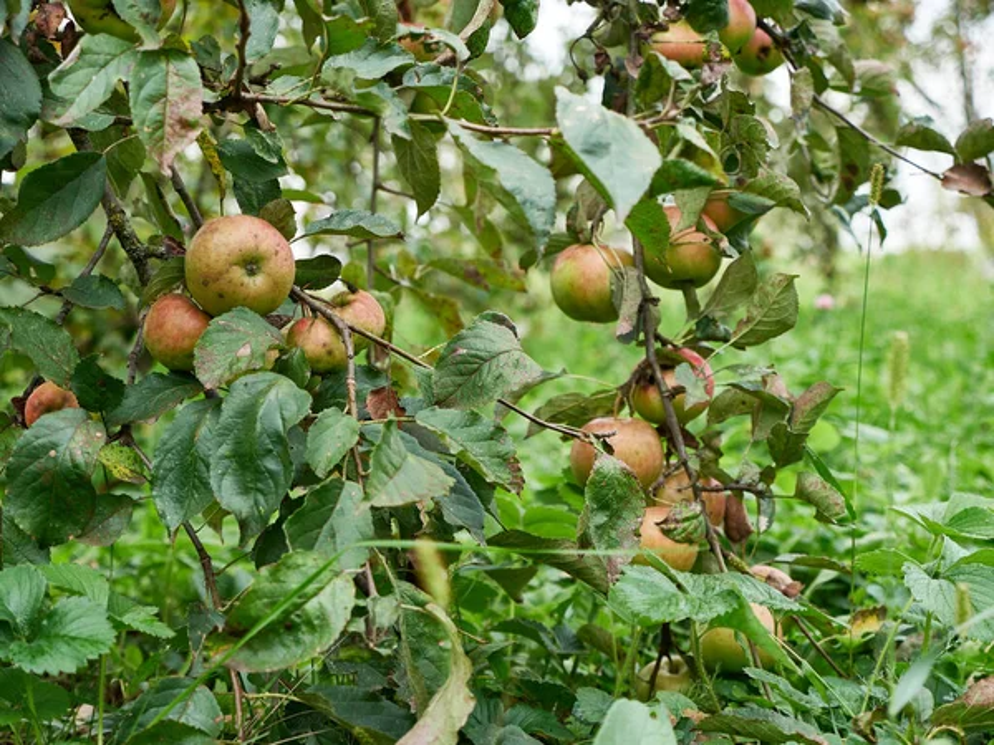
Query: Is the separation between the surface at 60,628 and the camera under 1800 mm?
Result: Yes.
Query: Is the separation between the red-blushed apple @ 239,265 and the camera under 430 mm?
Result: No.
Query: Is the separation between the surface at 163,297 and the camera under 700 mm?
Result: No.
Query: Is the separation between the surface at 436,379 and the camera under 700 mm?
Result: No.
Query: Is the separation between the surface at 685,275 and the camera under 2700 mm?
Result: Yes.
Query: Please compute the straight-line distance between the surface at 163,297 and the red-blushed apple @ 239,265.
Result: 6.5 cm.
